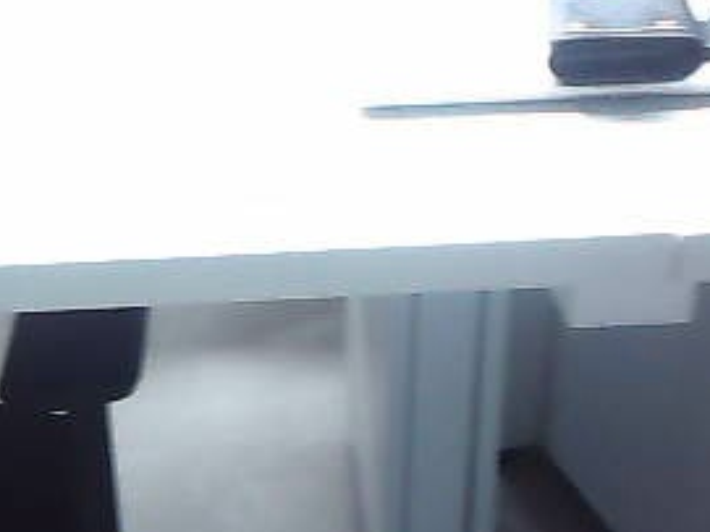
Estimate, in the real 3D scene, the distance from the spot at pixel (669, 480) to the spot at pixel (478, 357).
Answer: It comes to 11.6 inches.
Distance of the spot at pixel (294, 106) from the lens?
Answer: Roughly 27.3 inches from the viewpoint.
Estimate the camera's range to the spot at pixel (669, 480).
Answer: Roughly 52.2 inches from the viewpoint.
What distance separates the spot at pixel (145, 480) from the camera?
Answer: 62.2 inches or so.
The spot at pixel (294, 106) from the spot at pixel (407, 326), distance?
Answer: About 19.3 inches.
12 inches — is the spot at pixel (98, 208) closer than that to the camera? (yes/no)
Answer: No.
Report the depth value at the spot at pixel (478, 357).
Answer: Around 46.4 inches.
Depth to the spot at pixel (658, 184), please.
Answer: Somewhere near 23.4 inches.
